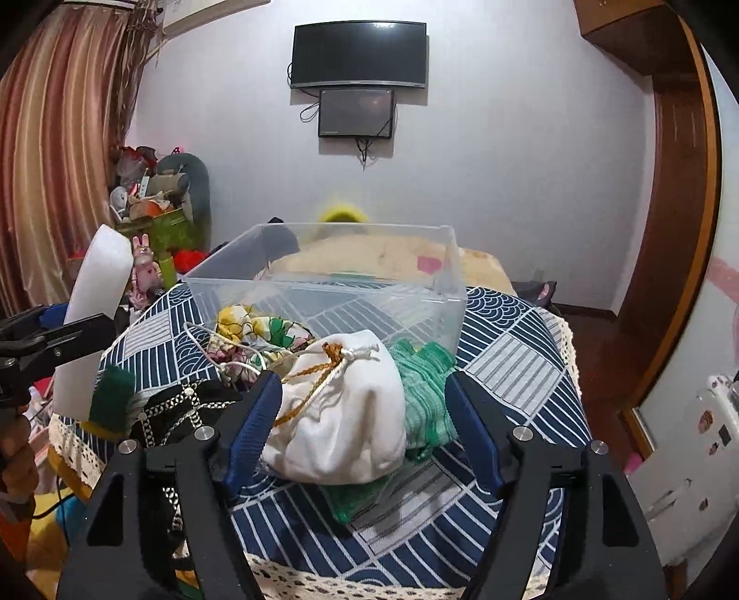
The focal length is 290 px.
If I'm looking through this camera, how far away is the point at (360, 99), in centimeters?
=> 117.8 cm.
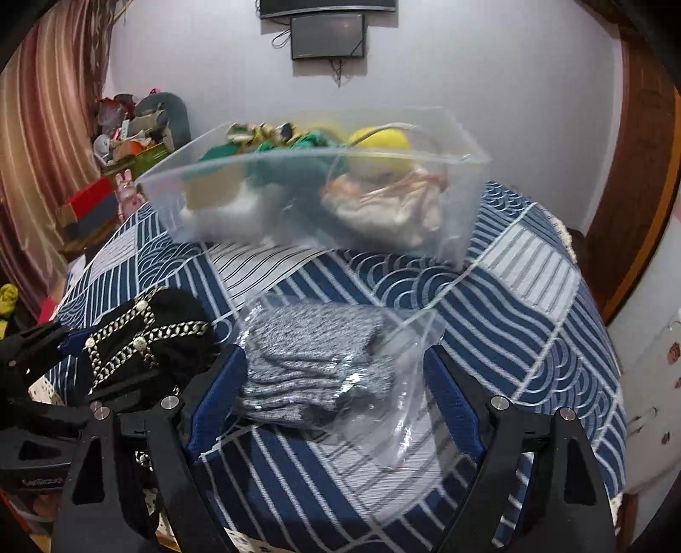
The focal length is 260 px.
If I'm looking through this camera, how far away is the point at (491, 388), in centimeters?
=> 10.5 cm.
